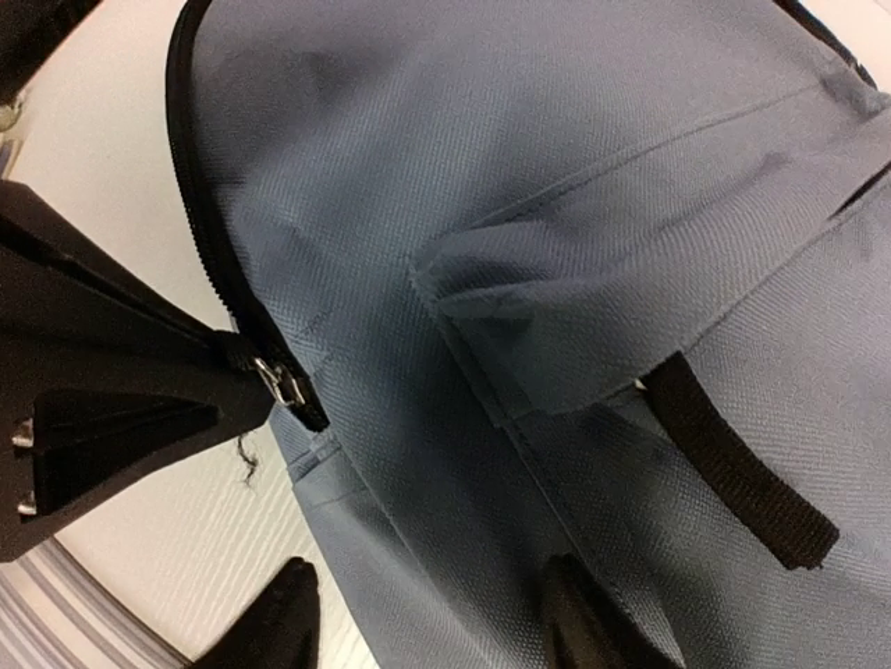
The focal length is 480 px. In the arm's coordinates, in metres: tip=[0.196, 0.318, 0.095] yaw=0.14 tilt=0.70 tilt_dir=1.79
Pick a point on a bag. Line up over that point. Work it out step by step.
Bag: at (564, 247)
Spot straight below the gripper: (447, 572)
Offset right in the picture ≈ 0.030 m
Offset up in the picture ≈ 0.077 m
Picture right, in the arm's axes = (cos(yaw), sin(yaw)) = (cos(0.14), sin(0.14)) = (0.990, 0.140)
Picture up, in the arm's axes = (-sin(yaw), cos(yaw)) = (-0.140, 0.990)
Move = offset right × picture right + offset up × picture up = 0.030 × (0.990, 0.140) + 0.077 × (-0.140, 0.990) = (0.019, 0.080) m
Target = tip + move = (0.196, 0.318) + (0.019, 0.080) = (0.215, 0.398) m
Length of the move = √(0.019² + 0.080²) = 0.082 m
Lined up already (within 0.02 m)? 0.082 ≥ 0.02, so no
